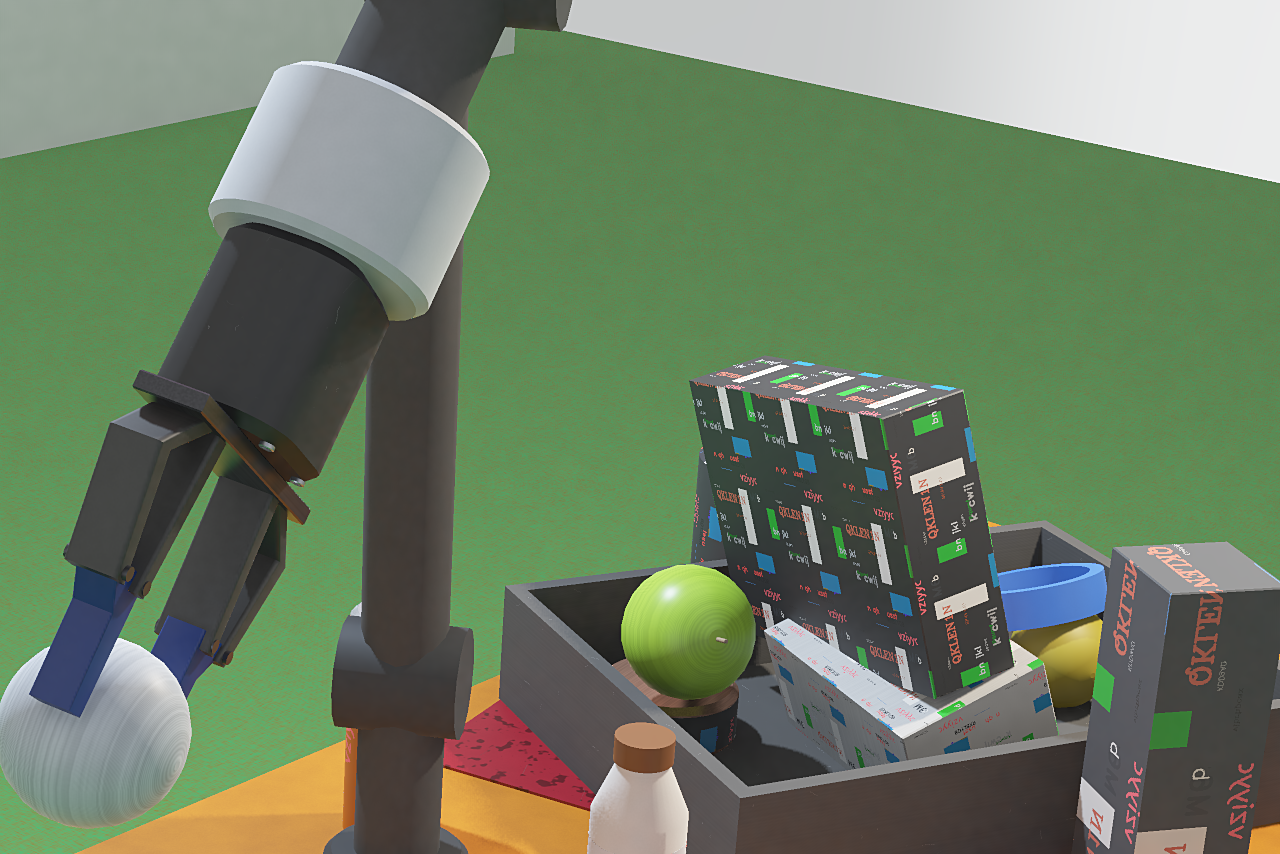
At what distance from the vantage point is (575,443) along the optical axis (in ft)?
13.455

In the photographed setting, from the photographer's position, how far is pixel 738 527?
161.3 centimetres

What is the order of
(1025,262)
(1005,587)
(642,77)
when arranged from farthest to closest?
(642,77) → (1025,262) → (1005,587)

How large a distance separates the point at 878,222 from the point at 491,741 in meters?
4.134

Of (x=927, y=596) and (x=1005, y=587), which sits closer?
(x=927, y=596)

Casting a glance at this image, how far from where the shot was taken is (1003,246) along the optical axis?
5.486 m

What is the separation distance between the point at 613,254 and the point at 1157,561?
3863mm

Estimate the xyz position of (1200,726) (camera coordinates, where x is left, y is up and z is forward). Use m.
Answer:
(-0.292, -0.156, 1.370)

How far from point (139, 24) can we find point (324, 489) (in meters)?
2.376

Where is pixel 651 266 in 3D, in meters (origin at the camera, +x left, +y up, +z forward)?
(-0.022, 0.314, 5.140)

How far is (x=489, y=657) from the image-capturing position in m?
3.297

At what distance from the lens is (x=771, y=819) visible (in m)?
1.365

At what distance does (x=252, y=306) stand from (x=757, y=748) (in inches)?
33.41

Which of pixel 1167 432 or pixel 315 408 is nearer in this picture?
pixel 315 408

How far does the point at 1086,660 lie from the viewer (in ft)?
5.344

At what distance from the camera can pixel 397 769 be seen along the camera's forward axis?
1.325 m

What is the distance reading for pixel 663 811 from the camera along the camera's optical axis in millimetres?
1277
